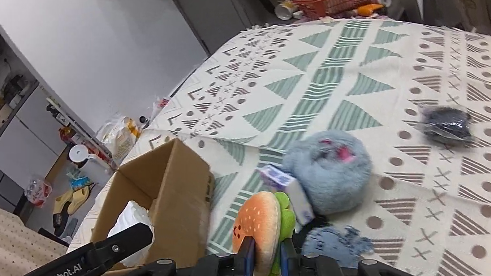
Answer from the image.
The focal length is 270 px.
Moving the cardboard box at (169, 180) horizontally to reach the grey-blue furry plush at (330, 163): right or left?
right
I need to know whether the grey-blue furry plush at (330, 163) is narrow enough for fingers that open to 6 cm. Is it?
no
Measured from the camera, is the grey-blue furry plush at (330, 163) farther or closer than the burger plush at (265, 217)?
farther
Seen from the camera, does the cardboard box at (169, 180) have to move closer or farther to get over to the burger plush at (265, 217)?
closer
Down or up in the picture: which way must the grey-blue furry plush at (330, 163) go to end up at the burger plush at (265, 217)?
down
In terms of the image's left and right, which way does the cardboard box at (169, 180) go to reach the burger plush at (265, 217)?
right
